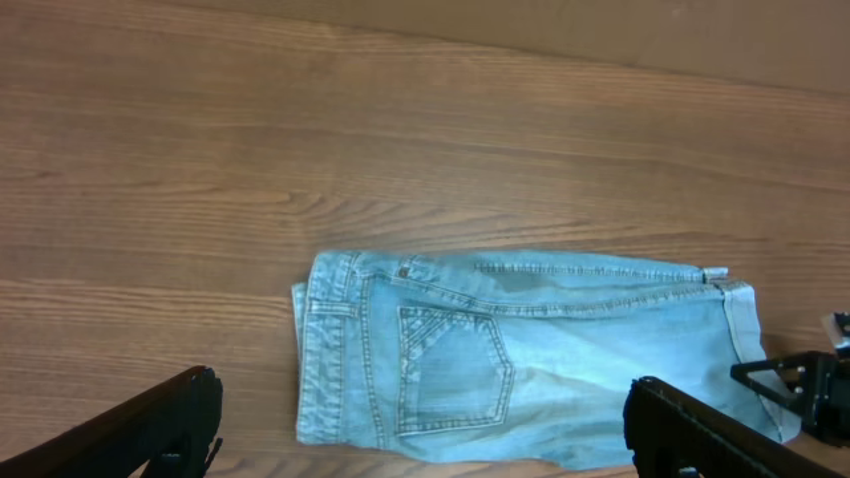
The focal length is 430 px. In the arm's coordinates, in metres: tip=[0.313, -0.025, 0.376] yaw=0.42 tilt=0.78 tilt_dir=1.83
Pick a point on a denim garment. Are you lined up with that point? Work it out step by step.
Denim garment: pixel (476, 352)
Spot straight below the gripper: (367, 382)
Offset right in the picture: about 0.114 m
Offset up in the picture: about 0.031 m
Picture right, in the arm's axes = (cos(yaw), sin(yaw)) = (cos(0.42), sin(0.42)) = (0.913, 0.408)
Picture up, in the arm's axes = (-sin(yaw), cos(yaw)) = (-0.408, 0.913)
Move = offset right * picture right + offset up * picture up = 0.114 * (0.913, 0.408) + 0.031 * (-0.408, 0.913) = (0.091, 0.075) m
New position = tip + move = (0.313, -0.025) + (0.091, 0.075) = (0.404, 0.050) m
Length of the move = sqrt(0.091^2 + 0.075^2) = 0.118 m
Lined up (within 0.02 m)? 0.118 >= 0.02, so no
